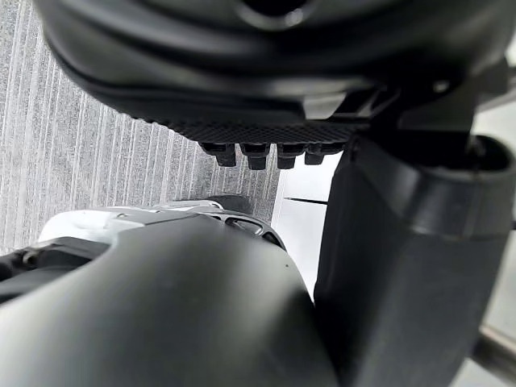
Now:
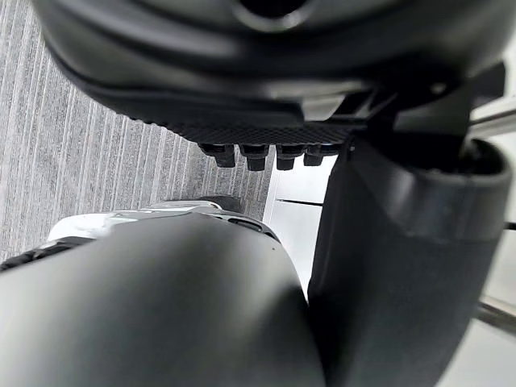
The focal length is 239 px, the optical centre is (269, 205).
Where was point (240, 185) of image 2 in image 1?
[248, 183]
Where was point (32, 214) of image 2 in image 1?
[49, 215]
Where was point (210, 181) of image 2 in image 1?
[218, 180]
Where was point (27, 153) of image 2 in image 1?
[43, 157]
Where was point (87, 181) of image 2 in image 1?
[99, 182]
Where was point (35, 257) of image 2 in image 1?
on the gripper
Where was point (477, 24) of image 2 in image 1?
on the gripper
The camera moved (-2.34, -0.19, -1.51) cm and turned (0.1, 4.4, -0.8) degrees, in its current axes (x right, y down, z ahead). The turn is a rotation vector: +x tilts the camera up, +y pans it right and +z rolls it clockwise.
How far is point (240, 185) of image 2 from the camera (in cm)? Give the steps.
Match in image 1: (248, 183)
Lens distortion: small
Corrected for the turn = (248, 183) rotated by (-0.1, -4.4, 0.8) degrees = (230, 183)
Parallax in x = 230 − 240 = -10 px
Pixels from centre = 230 − 269 = -39 px
Depth = (focal length × move right − pixels from centre × move ahead) / parallax = (239 × (-2.34) − (-39) × (-1.51)) / (-10) = (-559.26 − 58.89) / (-10) = -618.15 / (-10) = 61.8 cm
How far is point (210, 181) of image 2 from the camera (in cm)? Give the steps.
Match in image 1: (218, 180)
Lens distortion: small
Corrected for the turn = (218, 180) rotated by (-0.1, -4.4, 0.8) degrees = (199, 179)
Parallax in x = 199 − 210 = -11 px
Pixels from centre = 199 − 269 = -70 px
Depth = (focal length × move right − pixels from centre × move ahead) / parallax = (239 × (-2.34) − (-70) × (-1.51)) / (-11) = (-559.26 − 105.7) / (-11) = -664.96 / (-11) = 60.5 cm
